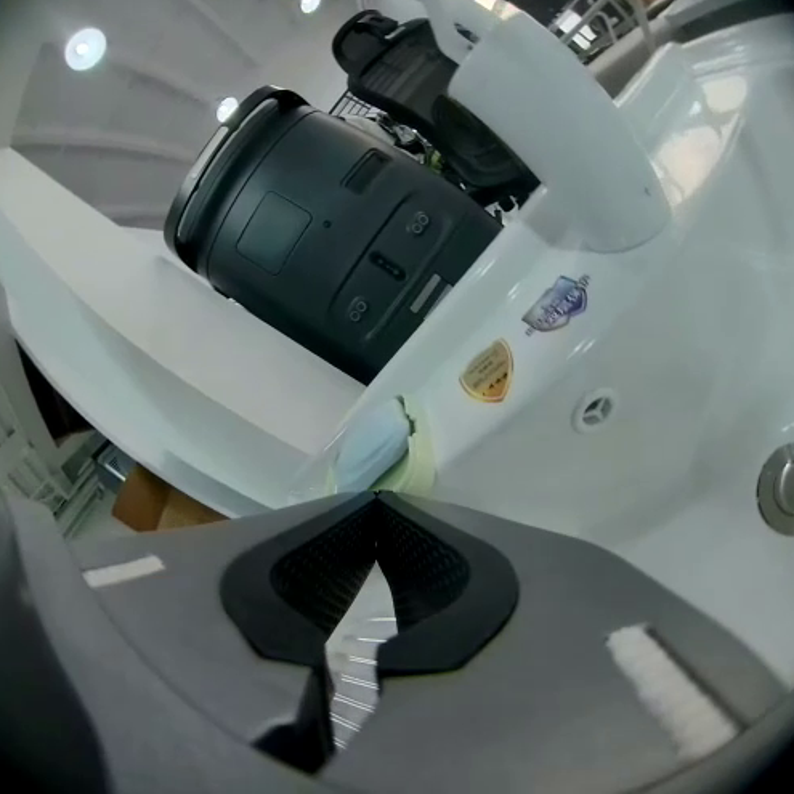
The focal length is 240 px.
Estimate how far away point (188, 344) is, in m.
0.311
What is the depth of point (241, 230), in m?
0.435
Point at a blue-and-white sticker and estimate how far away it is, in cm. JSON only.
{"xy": [563, 302], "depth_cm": 11.0}
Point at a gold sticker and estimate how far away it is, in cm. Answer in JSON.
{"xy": [485, 379], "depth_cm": 13.9}
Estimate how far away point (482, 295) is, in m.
0.160
